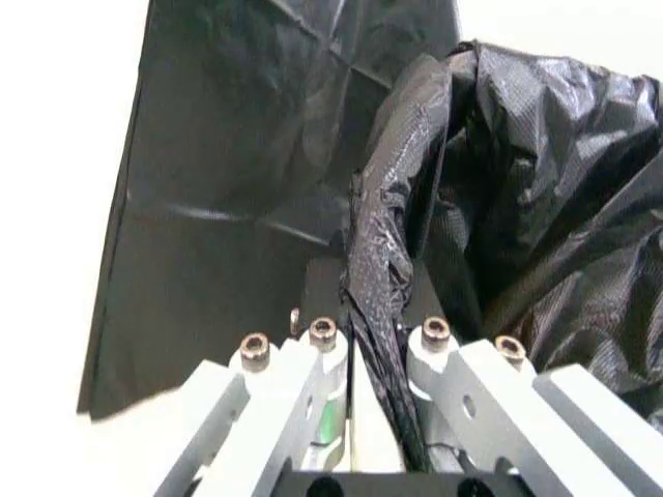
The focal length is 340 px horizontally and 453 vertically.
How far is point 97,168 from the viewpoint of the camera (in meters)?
0.232

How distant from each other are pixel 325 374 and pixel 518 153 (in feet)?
0.364

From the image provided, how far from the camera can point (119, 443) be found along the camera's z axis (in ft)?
0.980

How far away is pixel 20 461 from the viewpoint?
0.264 metres

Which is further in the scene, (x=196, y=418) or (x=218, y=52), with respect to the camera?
(x=218, y=52)

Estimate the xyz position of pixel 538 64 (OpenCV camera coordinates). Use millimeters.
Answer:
(90, -61, 145)

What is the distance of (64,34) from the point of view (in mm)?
203

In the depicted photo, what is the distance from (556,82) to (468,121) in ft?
0.123

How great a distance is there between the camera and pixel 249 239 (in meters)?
0.265

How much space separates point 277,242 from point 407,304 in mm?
194

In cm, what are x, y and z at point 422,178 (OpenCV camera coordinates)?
(3.4, -2.0, 12.3)

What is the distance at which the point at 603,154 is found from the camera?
143mm

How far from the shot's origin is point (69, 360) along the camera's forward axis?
26.3cm

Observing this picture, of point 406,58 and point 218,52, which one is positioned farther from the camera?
point 406,58

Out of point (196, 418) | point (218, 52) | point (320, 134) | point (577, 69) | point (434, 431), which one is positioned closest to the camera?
point (196, 418)

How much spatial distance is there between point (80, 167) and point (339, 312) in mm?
223

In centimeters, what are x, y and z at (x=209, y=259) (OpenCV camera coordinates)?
(-9.0, 0.5, 25.1)

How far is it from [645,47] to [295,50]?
539mm

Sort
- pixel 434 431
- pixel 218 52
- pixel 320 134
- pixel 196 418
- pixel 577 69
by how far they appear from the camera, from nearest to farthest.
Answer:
1. pixel 196 418
2. pixel 434 431
3. pixel 577 69
4. pixel 218 52
5. pixel 320 134

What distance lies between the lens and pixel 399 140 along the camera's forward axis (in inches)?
4.69

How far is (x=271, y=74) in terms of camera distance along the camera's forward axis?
0.227m

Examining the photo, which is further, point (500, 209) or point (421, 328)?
point (500, 209)

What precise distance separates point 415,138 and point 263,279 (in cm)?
19.2
